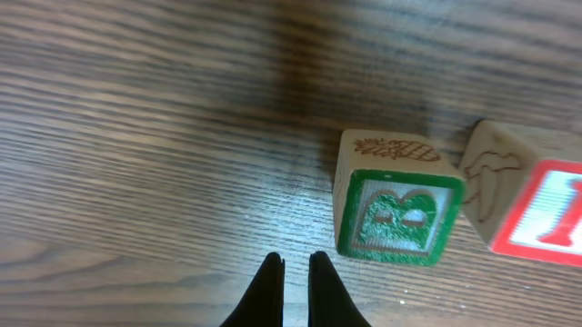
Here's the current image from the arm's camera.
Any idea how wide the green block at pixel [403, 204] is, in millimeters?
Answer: 28 mm
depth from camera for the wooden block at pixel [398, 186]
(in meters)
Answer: 0.073 m
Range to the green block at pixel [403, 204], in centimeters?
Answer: 7.4 cm
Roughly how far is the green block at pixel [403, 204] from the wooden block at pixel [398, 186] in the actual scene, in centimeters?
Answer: 0.5 cm
